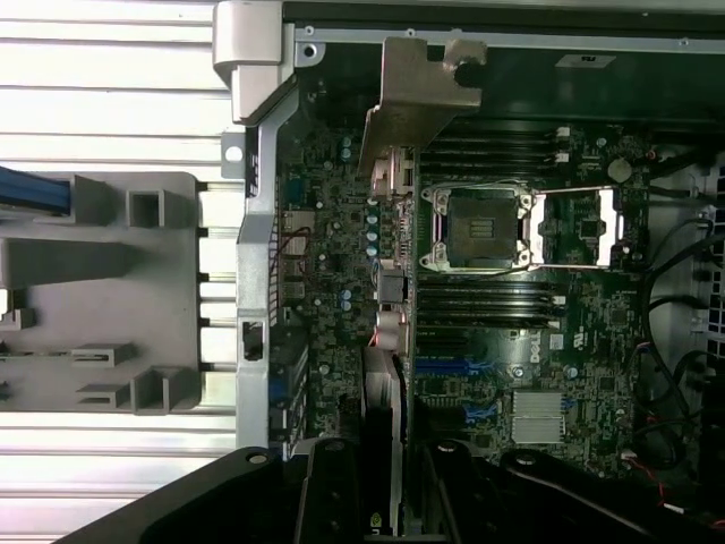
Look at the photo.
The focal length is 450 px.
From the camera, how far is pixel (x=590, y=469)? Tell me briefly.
Looks like 38.2 centimetres.
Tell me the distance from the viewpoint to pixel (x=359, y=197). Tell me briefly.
37.1 centimetres from the camera.
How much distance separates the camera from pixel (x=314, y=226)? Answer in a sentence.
Pixel (x=314, y=226) sits about 37.4 centimetres away.
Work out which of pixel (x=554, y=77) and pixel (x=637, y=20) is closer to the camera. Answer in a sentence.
That would be pixel (x=637, y=20).
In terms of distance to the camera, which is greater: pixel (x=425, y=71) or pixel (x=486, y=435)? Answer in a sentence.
It's pixel (x=486, y=435).
